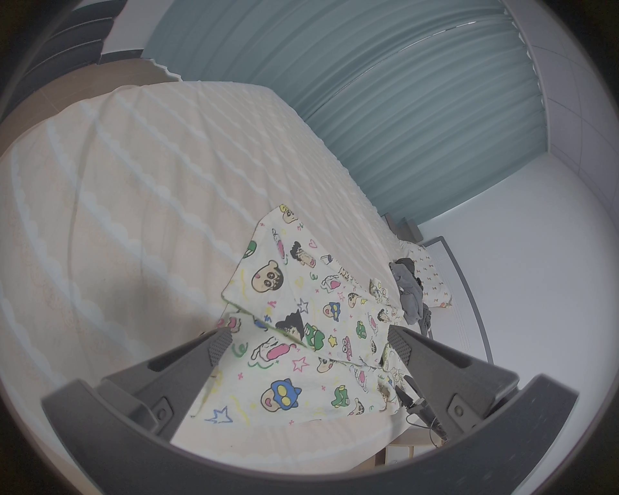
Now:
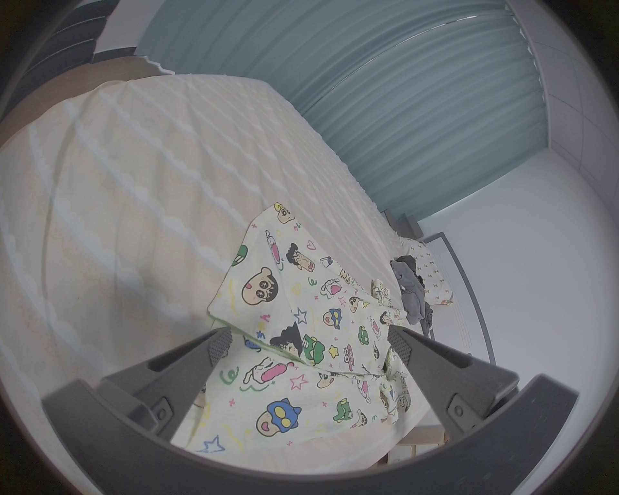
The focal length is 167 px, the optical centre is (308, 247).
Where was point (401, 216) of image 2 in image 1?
[401, 220]
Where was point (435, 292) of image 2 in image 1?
[433, 295]
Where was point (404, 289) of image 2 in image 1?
[402, 290]
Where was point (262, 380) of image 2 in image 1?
[267, 358]
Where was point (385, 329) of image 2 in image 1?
[383, 326]
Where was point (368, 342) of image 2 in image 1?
[365, 336]
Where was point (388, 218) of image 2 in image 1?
[388, 222]
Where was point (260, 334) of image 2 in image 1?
[267, 317]
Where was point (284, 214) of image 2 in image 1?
[289, 214]
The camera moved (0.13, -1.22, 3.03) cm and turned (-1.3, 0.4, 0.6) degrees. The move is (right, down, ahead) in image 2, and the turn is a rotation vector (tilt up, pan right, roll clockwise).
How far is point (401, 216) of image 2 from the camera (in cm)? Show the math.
Same point in image 1: (401, 220)
Lens distortion: too large to triangulate
Depth ≈ 183.0 cm
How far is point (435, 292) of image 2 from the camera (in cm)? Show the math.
Same point in image 1: (433, 295)
Lens distortion: too large to triangulate
Depth ≈ 111.1 cm
